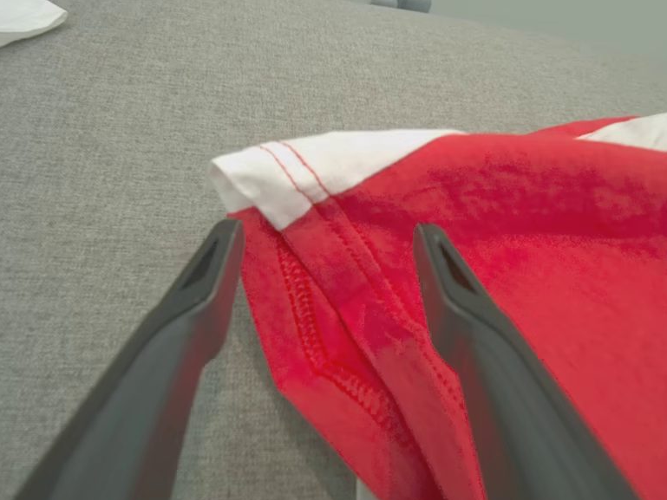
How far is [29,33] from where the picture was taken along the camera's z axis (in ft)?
0.585

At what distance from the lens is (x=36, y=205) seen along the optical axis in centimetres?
13.9

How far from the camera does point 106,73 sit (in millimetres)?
180

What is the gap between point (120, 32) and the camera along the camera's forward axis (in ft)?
0.657

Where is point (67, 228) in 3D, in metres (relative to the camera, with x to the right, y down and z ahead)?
(-0.089, -0.007, 0.137)

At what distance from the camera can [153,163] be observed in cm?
15.9

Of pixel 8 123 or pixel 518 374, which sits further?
pixel 8 123

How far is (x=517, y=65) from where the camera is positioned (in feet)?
0.884

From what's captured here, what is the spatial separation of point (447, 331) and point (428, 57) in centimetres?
21.4

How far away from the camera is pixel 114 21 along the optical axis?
0.673ft

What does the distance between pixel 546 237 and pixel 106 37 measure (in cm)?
21.6

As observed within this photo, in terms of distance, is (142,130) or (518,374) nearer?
(518,374)

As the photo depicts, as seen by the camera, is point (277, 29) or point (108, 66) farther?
point (277, 29)

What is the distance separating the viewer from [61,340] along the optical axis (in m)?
0.120

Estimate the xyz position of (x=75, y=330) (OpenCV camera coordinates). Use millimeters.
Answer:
(-75, 24, 122)

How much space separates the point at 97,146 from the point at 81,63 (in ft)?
0.182

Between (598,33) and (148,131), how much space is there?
780 mm

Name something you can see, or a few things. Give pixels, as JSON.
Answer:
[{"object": "stitched red hem", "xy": [324, 297]}]
